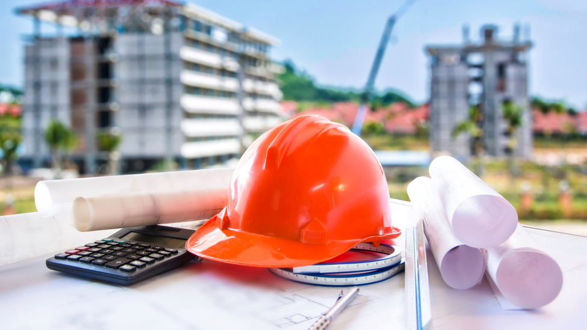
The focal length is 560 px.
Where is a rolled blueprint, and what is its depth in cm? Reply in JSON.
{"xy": [120, 184], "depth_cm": 85.0}
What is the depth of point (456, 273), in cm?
66.4
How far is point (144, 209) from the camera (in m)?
0.760
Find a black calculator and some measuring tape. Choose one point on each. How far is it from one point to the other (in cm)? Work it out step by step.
Black calculator: pixel (127, 254), depth ≈ 70.3 cm
Measuring tape: pixel (348, 269), depth ≈ 67.1 cm
Difference across the image ≈ 27.3 cm
Depth difference = 70.3 − 67.1 = 3.2 cm
Straight-line distance = √(difference across the image² + depth difference²) = √(27.3² + 3.2²) = 27.5 cm
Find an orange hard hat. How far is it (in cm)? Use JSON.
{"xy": [299, 199], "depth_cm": 70.4}
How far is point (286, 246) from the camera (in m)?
0.699
